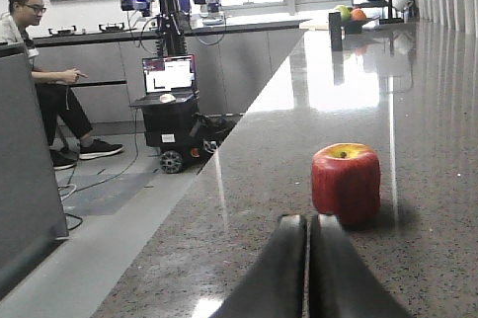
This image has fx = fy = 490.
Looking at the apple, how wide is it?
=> 2.3 inches
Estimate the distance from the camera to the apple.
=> 16.0 inches
